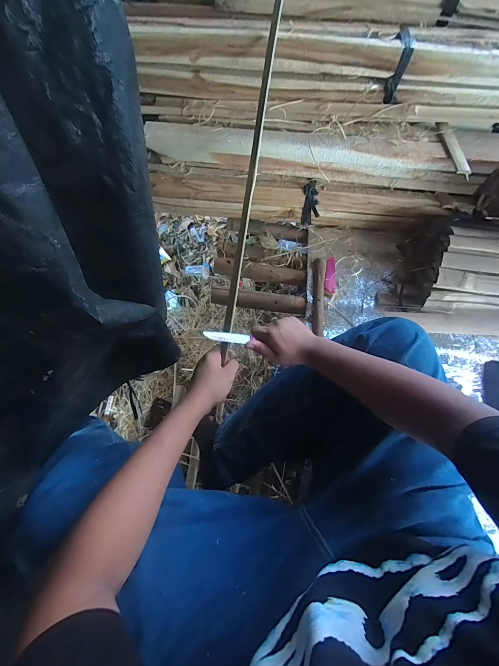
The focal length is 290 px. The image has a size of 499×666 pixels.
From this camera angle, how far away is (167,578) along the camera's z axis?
1.143 feet

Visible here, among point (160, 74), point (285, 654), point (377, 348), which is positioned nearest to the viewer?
point (285, 654)

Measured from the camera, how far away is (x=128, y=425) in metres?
0.95

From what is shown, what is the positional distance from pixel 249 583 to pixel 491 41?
3.362ft

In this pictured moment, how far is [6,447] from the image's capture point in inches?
15.19

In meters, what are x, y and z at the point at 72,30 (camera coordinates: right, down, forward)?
(-0.185, -0.315, 0.300)

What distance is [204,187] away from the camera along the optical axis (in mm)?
677

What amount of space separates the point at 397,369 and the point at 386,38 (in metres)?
0.65

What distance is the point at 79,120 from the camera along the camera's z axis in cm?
35.0

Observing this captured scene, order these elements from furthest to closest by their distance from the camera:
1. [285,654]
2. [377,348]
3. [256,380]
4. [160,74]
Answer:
1. [256,380]
2. [160,74]
3. [377,348]
4. [285,654]

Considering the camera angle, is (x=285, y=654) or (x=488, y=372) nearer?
(x=285, y=654)

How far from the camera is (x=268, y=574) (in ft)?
1.22

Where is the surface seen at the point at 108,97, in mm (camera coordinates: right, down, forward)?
(-168, -281, 344)

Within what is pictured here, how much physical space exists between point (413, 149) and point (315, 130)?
0.21 metres

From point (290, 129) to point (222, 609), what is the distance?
0.83 m

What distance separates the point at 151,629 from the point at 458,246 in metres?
0.79

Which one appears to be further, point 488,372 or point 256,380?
point 256,380

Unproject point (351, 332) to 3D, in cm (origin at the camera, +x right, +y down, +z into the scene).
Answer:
(18.9, -0.2, 53.3)

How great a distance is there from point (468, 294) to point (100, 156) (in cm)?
71.3

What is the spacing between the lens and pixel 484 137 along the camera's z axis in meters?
0.61

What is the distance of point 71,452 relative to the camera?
54.1cm

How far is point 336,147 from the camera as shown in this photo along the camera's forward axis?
59.2 centimetres

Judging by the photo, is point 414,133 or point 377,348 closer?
point 377,348
